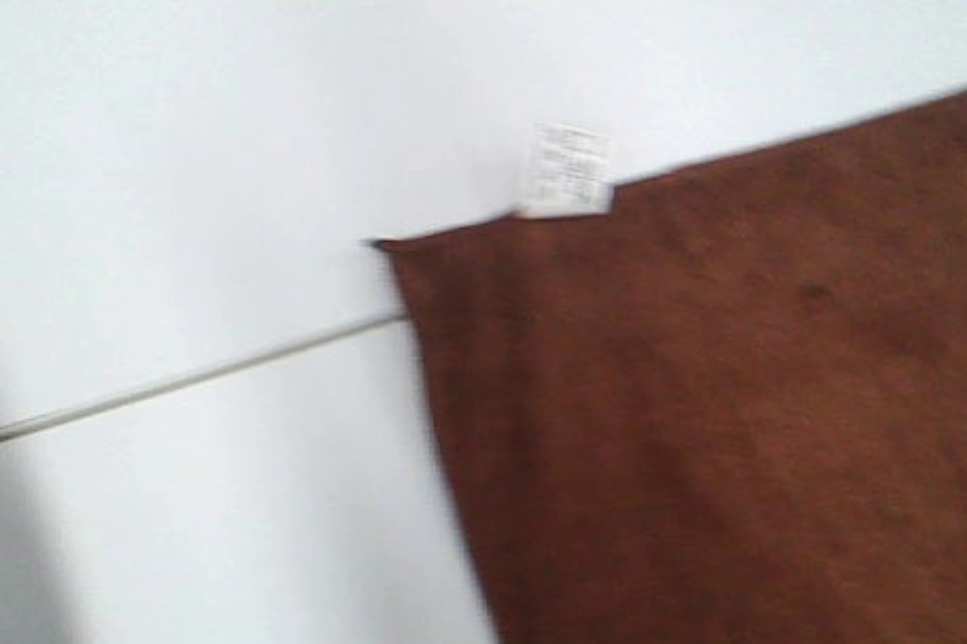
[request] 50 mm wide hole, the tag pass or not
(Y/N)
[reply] Y
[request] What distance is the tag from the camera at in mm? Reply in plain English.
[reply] The camera is 361 mm from the tag.
